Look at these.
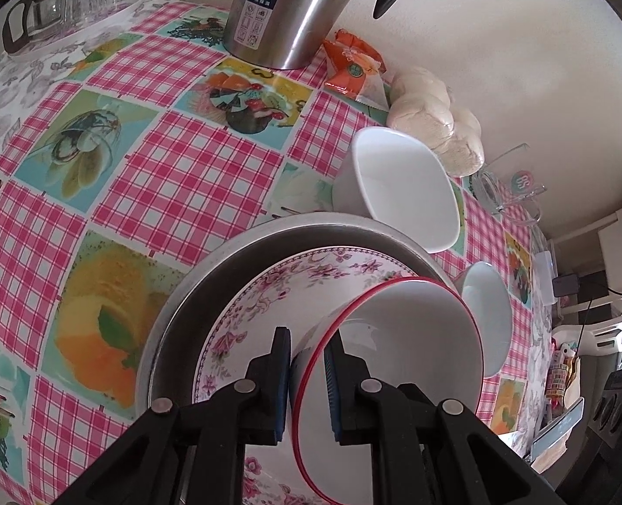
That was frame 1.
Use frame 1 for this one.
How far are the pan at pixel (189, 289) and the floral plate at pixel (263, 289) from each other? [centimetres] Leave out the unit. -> 4.0
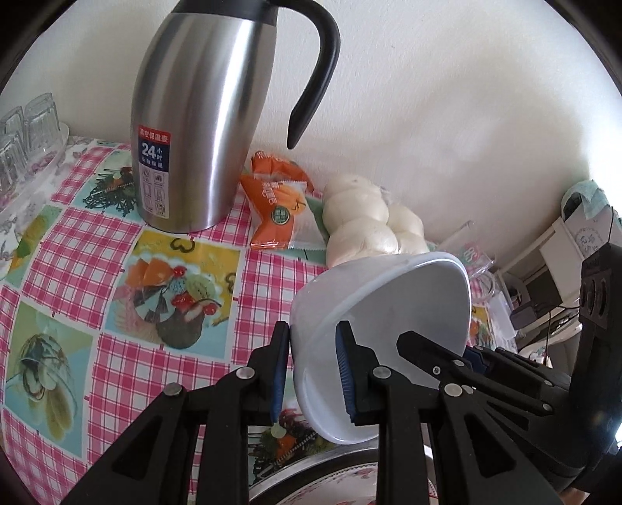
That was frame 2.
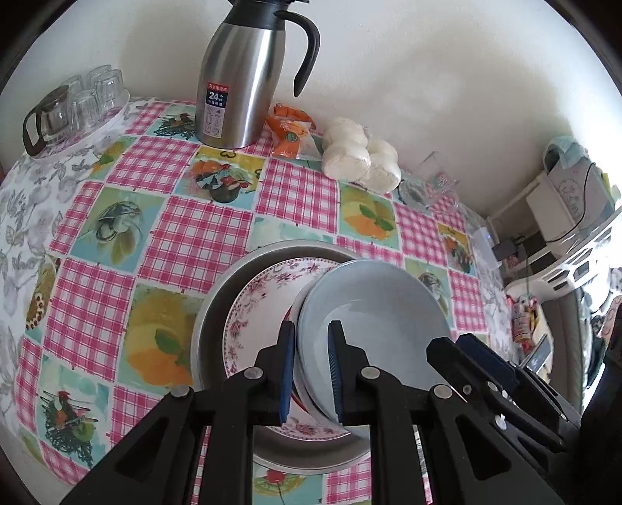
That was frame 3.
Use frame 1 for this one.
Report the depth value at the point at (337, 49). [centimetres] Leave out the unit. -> 26.8
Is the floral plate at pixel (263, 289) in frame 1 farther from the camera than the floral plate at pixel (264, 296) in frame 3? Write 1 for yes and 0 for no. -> 0
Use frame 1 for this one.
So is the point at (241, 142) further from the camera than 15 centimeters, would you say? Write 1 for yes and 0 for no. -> 1
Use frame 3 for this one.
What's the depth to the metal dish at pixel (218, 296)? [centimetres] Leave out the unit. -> 19.5
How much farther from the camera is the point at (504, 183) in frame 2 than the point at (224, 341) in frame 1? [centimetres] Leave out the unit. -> 23.0
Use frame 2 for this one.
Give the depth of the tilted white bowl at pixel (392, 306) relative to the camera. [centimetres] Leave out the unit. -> 16.0
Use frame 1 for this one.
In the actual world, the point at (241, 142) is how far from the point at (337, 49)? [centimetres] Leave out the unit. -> 19.3
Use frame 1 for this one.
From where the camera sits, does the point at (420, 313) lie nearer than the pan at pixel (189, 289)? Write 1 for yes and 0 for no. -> 0
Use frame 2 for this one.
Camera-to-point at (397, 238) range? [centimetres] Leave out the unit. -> 27.1
